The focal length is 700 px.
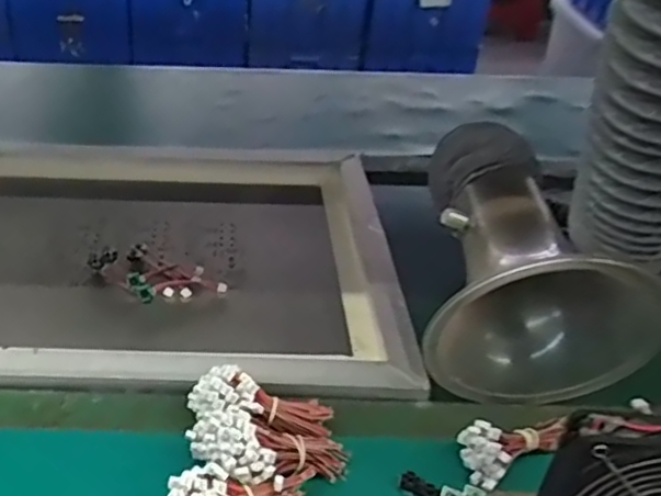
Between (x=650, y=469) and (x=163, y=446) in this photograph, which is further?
(x=163, y=446)

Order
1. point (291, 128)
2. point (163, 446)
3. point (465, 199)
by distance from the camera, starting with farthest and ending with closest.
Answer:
point (291, 128), point (465, 199), point (163, 446)

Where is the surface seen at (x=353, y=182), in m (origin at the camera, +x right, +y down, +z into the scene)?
(0.026, -0.082, 0.904)

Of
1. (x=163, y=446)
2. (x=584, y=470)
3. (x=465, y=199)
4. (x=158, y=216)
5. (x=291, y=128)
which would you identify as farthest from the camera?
(x=291, y=128)

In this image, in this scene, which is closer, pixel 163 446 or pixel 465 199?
pixel 163 446

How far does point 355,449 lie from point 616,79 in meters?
0.306

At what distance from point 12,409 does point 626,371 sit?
49.7cm

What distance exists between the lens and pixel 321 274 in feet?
2.466

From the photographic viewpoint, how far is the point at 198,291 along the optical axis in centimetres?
70.3

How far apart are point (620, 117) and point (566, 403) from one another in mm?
275

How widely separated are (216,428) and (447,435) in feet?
0.701

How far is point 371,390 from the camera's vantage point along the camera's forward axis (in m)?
0.602

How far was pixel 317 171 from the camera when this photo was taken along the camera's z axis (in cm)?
92.2

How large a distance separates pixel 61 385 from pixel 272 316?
0.707 ft

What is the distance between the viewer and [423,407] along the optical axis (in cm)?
60.7

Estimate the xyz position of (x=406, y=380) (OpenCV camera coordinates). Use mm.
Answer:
(62, 113, 612)

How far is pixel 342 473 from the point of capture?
0.526 m

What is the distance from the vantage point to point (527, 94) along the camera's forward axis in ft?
4.110

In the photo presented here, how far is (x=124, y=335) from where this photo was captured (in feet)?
2.166

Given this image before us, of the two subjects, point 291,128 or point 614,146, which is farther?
point 291,128

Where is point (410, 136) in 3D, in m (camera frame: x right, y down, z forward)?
(0.114, -0.165, 1.082)

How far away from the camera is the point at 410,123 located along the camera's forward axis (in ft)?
3.674

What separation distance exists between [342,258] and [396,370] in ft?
0.654
